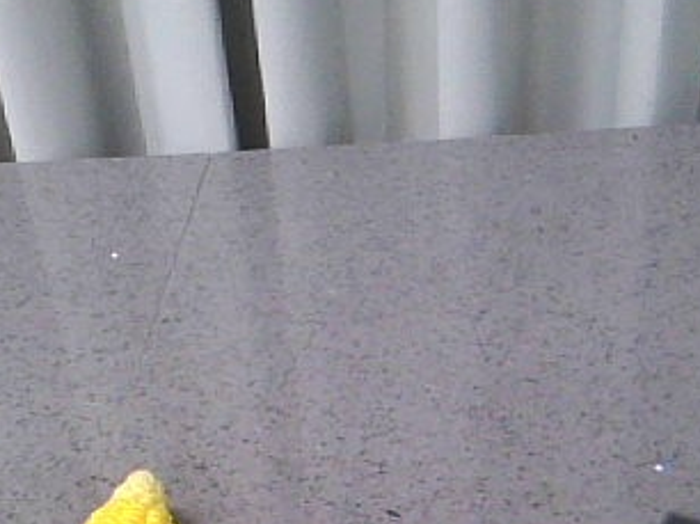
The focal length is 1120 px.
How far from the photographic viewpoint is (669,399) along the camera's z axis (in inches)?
19.24

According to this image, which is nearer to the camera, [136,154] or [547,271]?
[547,271]

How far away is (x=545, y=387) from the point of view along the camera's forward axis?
0.501 meters

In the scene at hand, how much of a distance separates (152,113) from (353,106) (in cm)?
13.7

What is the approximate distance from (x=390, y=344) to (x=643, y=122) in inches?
11.59

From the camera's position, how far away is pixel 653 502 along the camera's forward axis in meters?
0.433

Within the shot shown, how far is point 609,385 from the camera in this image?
1.639 ft

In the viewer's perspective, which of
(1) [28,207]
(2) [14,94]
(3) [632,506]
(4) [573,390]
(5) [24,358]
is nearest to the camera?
(3) [632,506]

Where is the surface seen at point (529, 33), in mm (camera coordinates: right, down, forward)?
(114, -145, 741)

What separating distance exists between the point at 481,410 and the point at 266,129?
34.4cm

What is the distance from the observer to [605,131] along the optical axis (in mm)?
738

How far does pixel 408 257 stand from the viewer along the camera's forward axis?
2.007ft

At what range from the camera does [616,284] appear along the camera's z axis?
22.52 inches

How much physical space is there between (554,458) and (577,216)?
21.4 centimetres

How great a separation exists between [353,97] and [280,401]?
0.317 meters

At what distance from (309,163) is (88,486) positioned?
0.321 m

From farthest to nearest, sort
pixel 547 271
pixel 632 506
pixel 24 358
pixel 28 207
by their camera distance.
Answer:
pixel 28 207
pixel 547 271
pixel 24 358
pixel 632 506

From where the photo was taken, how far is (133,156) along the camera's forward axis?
0.755 metres

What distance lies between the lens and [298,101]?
29.89 inches

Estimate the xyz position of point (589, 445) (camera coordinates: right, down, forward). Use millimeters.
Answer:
(98, 75, 464)

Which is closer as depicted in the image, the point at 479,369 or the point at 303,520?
the point at 303,520

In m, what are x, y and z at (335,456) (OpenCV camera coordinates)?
(-0.006, 0.082, 0.468)

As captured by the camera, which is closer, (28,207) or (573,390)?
(573,390)
